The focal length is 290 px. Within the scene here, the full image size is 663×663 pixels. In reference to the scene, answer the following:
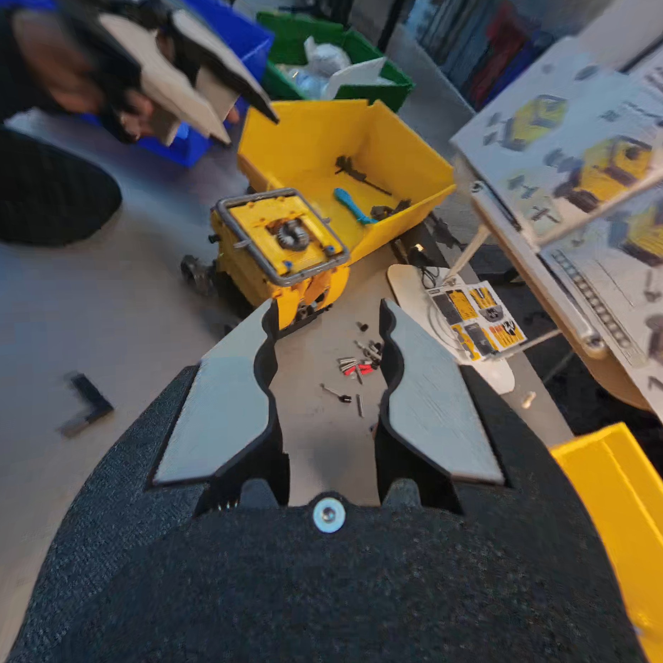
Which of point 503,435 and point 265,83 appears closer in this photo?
point 503,435

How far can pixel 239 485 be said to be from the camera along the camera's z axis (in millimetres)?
66

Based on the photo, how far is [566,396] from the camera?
5.322ft

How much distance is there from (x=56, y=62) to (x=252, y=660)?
0.35 m

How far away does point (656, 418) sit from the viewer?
1.42 metres

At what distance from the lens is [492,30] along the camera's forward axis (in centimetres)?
369.8

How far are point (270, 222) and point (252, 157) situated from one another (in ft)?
0.69

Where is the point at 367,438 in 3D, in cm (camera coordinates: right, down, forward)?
(3.8, 11.3, 30.3)

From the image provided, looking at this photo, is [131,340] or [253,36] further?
[253,36]

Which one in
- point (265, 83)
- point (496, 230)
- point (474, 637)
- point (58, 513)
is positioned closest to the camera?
point (474, 637)

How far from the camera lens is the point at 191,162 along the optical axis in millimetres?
384

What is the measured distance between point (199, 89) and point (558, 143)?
336mm

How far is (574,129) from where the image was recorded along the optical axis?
0.870ft

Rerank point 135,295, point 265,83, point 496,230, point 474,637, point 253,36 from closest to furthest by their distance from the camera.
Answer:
point 474,637
point 135,295
point 496,230
point 253,36
point 265,83

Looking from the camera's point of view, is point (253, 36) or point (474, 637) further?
point (253, 36)

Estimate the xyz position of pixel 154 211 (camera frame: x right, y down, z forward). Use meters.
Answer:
(-0.208, -0.142, 0.336)

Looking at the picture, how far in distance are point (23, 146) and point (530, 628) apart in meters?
0.47

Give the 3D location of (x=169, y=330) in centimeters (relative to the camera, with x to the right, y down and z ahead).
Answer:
(-15.6, -0.1, 27.6)

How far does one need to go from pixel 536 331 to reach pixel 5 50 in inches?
85.73

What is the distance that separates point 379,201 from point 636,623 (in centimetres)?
64.0

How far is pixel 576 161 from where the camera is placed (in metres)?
0.26

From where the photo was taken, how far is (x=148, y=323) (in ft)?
0.89

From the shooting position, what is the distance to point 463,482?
61mm
